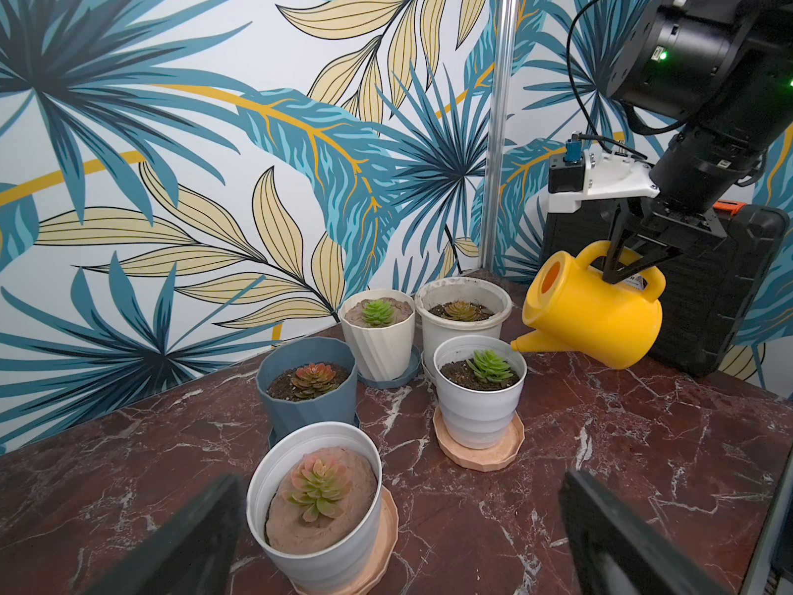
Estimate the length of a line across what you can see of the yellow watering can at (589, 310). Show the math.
Physical span: about 12.2 cm
Edge pixels: (582, 352), (603, 240)
Span in the image = sqrt((603 - 582)^2 + (352 - 240)^2) = 114 px
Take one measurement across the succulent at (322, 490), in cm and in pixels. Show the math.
Physical span: about 5.4 cm
Edge pixels: (291, 480), (343, 497)
Span in the image = sqrt((343 - 291)^2 + (497 - 480)^2) = 55 px
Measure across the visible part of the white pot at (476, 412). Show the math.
Physical span: about 11.0 cm
Edge pixels: (436, 379), (517, 403)
Span in the image = sqrt((517 - 436)^2 + (403 - 379)^2) = 84 px
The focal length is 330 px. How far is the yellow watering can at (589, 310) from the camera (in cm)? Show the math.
Depth = focal length * physical span / span in the image = 330 * 12.2 / 114 = 35.3 cm
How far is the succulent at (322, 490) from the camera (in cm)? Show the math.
Depth = focal length * physical span / span in the image = 330 * 5.4 / 55 = 32.4 cm
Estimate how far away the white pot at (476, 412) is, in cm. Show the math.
Depth = focal length * physical span / span in the image = 330 * 11.0 / 84 = 43.2 cm
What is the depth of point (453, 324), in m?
0.52
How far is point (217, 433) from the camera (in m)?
0.53
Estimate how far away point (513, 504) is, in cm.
42.5
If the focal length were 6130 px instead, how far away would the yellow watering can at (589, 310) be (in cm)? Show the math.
Depth = focal length * physical span / span in the image = 6130 * 12.2 / 114 = 656.0 cm
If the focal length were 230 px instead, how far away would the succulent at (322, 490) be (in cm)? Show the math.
Depth = focal length * physical span / span in the image = 230 * 5.4 / 55 = 22.6 cm
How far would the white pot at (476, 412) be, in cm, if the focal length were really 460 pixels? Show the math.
Depth = focal length * physical span / span in the image = 460 * 11.0 / 84 = 60.2 cm
